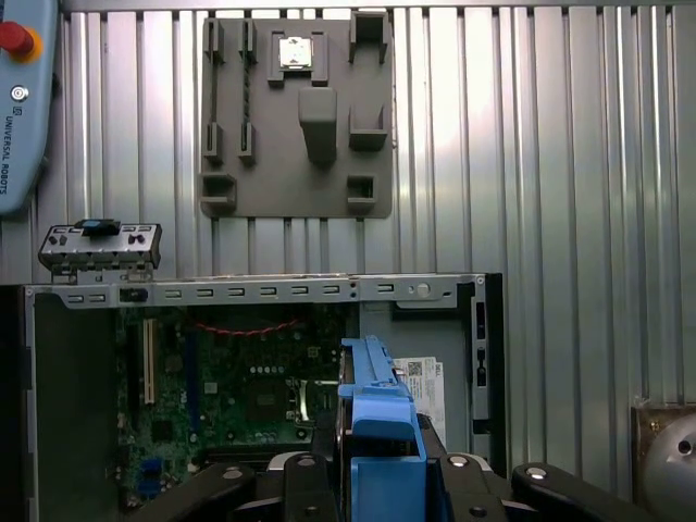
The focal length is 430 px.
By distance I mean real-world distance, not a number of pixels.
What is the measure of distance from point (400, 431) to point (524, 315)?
40.1 cm

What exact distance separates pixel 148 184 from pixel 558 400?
51.7cm

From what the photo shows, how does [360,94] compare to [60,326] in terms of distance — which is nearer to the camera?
[60,326]

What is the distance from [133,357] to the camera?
0.45 meters

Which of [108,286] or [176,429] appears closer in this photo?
[108,286]

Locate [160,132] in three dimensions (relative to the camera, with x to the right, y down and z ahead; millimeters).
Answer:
(-208, -149, 474)

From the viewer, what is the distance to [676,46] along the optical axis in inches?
19.28

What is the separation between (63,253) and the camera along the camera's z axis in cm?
33.6

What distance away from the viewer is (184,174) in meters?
0.47

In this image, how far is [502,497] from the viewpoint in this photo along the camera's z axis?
106 mm

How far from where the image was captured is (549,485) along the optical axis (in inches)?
3.97

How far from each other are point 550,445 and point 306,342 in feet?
0.98

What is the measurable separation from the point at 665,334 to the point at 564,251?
0.489ft

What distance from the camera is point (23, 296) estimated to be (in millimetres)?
299

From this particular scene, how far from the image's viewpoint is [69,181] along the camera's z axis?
47.2 centimetres

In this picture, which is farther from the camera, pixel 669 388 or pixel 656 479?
pixel 669 388

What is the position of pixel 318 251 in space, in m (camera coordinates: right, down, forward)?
(-0.033, -0.016, 0.473)

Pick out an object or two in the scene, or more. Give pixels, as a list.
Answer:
- fixture plate [295, 120]
